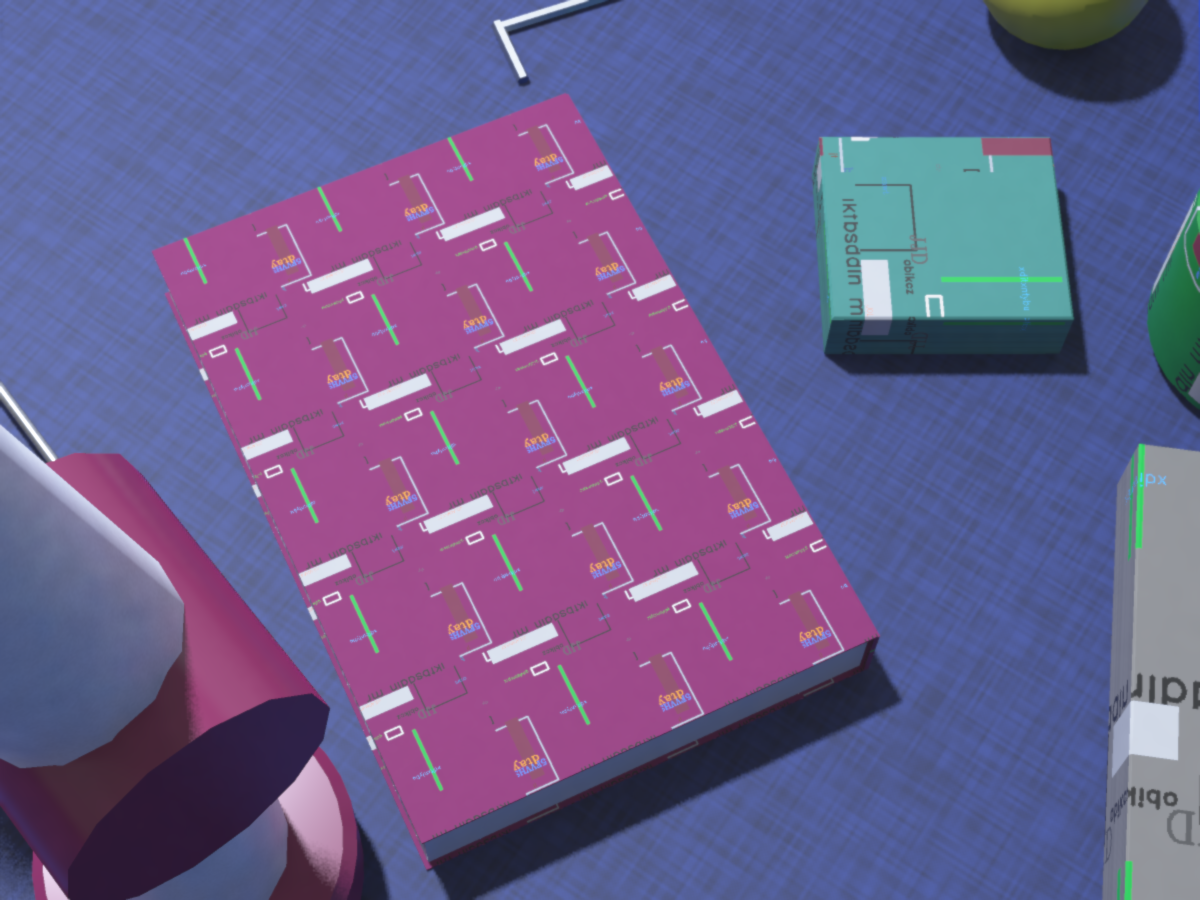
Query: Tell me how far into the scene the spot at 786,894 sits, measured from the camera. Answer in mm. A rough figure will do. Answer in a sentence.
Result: The distance from the camera to the spot at 786,894 is 695 mm.
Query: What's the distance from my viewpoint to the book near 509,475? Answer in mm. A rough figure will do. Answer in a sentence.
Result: The camera is separated from the book near 509,475 by 726 mm.
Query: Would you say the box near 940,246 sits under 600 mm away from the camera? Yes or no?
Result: no
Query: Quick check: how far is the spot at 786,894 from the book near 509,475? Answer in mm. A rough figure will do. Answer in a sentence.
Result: The Euclidean distance from the spot at 786,894 to the book near 509,475 measures 163 mm.
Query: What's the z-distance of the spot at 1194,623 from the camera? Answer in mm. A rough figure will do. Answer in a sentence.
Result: The distance between the lens and the spot at 1194,623 is 704 mm.
